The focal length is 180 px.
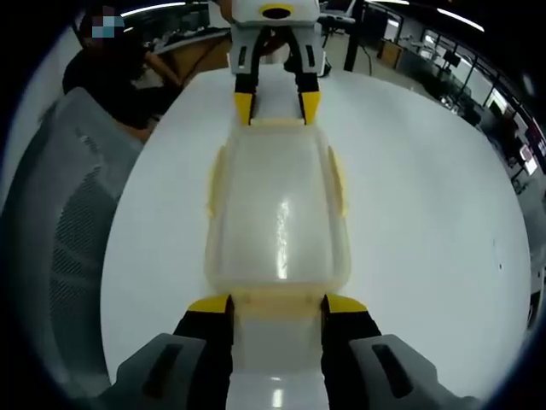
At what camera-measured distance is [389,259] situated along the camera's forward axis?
132mm

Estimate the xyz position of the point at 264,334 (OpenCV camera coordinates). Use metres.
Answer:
(-0.008, 0.091, 0.109)

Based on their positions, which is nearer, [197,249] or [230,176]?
[197,249]

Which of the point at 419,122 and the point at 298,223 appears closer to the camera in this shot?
the point at 298,223

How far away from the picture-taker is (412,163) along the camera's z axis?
18.5 cm

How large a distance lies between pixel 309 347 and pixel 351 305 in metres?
0.055

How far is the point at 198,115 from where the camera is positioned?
225 millimetres

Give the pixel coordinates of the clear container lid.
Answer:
(280, 224)

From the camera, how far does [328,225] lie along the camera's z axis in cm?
14.6

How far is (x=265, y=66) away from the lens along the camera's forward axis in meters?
0.321

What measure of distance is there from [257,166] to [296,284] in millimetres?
115

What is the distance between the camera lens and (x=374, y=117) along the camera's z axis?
22.8 cm

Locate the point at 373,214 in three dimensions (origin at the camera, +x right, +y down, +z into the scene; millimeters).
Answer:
(92, 5, 152)

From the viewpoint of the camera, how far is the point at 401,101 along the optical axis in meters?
0.278

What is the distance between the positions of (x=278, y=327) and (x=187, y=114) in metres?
0.295

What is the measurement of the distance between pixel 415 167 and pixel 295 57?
0.655ft

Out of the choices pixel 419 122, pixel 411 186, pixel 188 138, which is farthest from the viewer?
pixel 419 122

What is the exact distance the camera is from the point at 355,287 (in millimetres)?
124
